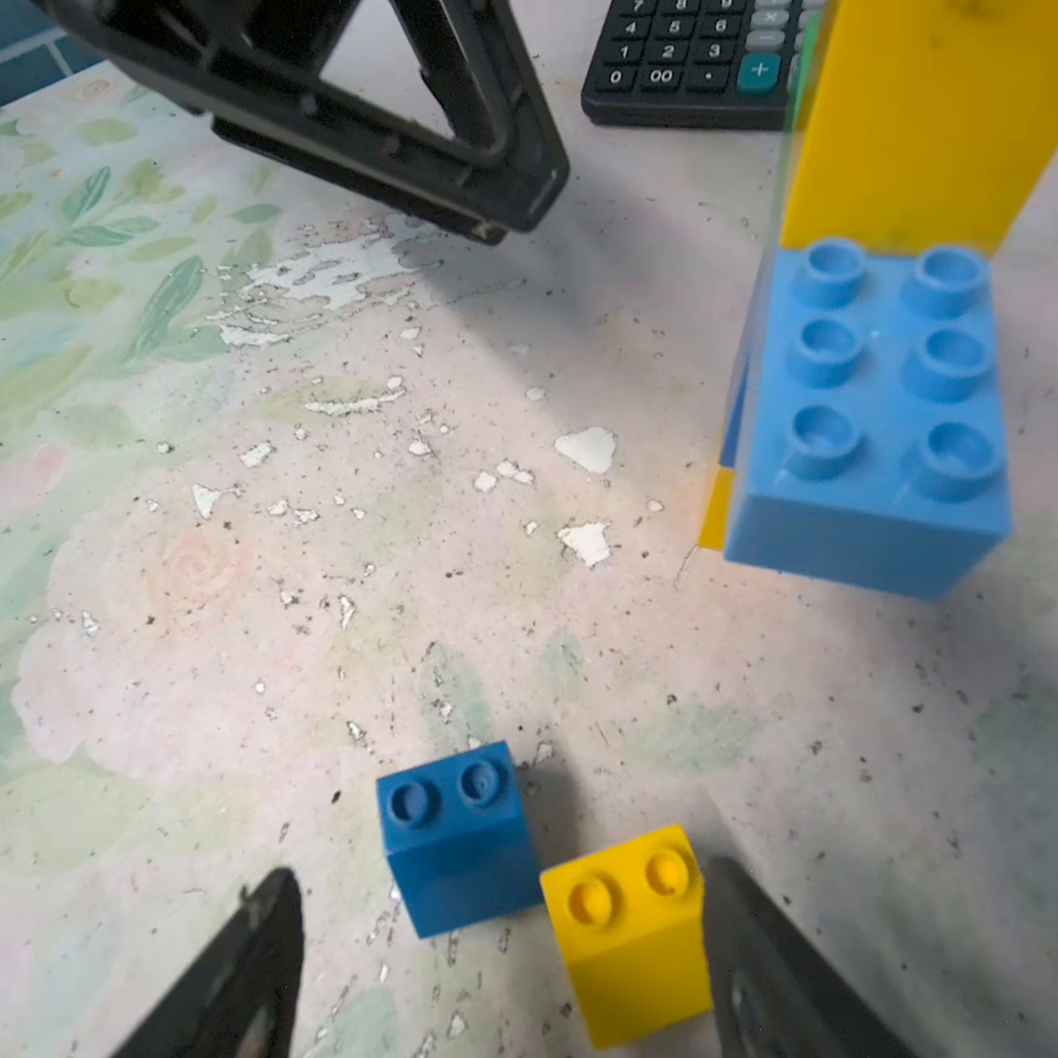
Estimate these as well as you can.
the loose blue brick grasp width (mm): 31
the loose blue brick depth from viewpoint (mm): 130
